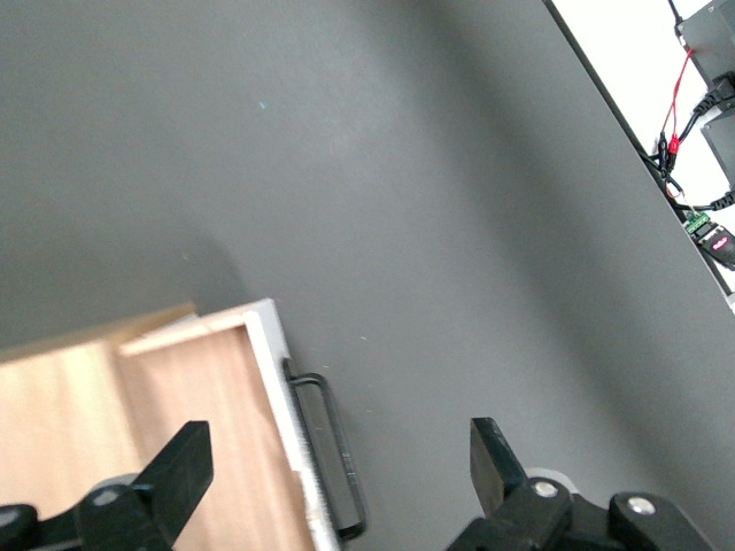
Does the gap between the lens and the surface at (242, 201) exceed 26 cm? Yes.
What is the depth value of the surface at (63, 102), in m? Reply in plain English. The surface at (63, 102) has a depth from the camera of 0.518 m.
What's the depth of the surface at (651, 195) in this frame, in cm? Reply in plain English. The depth of the surface at (651, 195) is 55.3 cm.
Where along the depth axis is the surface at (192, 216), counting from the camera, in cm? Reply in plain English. The camera sees the surface at (192, 216) at a depth of 53.6 cm.
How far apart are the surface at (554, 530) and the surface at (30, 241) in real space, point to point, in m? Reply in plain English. A string stretched from the surface at (554, 530) to the surface at (30, 241) would measure 0.636 m.
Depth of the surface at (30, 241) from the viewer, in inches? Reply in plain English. In camera coordinates, the surface at (30, 241) has a depth of 20.9 in.
